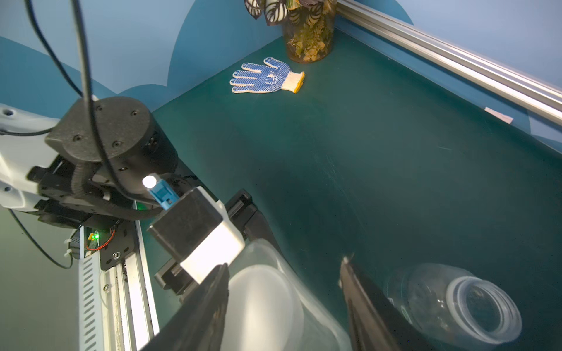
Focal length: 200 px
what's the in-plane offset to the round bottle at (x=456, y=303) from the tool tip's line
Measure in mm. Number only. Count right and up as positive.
142, -80

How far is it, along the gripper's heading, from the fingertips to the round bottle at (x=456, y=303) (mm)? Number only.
35

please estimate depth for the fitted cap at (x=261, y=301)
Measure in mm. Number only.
89

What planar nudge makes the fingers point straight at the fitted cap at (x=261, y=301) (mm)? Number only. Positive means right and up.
-10, -3

